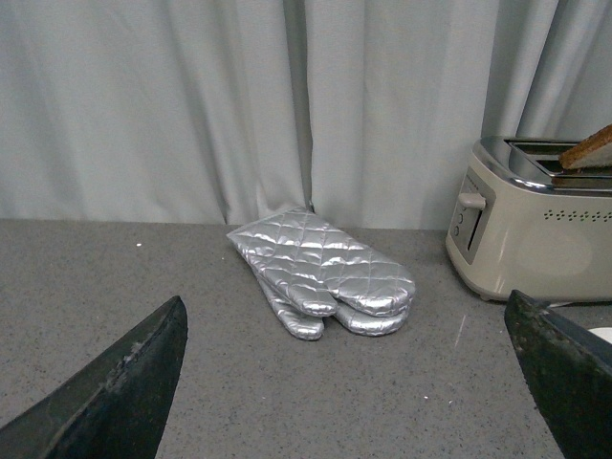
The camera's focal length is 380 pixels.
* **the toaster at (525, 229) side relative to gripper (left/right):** Right
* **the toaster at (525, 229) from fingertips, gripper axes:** Right: 0.248 m / down: 0.150 m / forward: 0.309 m
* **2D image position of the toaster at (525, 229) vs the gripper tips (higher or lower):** Higher
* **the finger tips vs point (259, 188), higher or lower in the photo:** Lower
